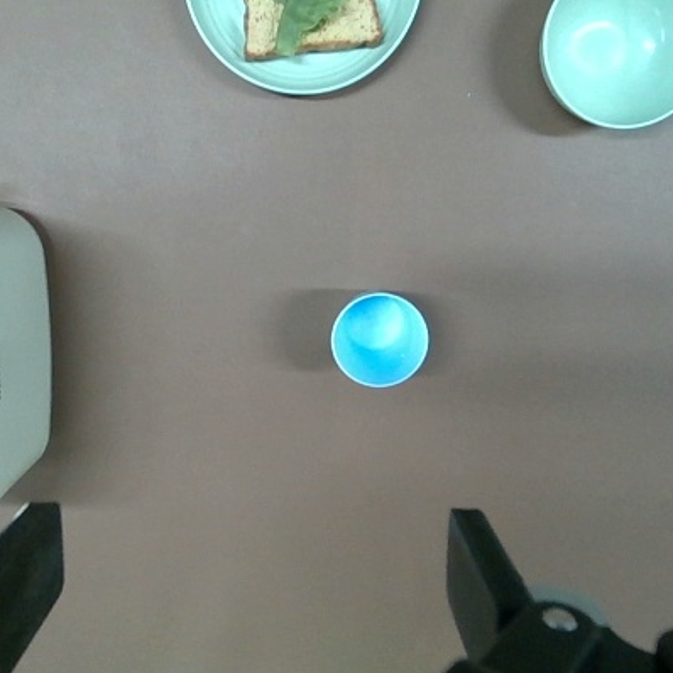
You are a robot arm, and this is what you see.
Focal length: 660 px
- In a left-right flipped copy of this image, is the blue cup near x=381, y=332 to the left or right of the gripper?
- Left.
- Turning the photo 90 degrees so its right edge becomes the bottom, would the blue cup be below or above the gripper?
- Below.
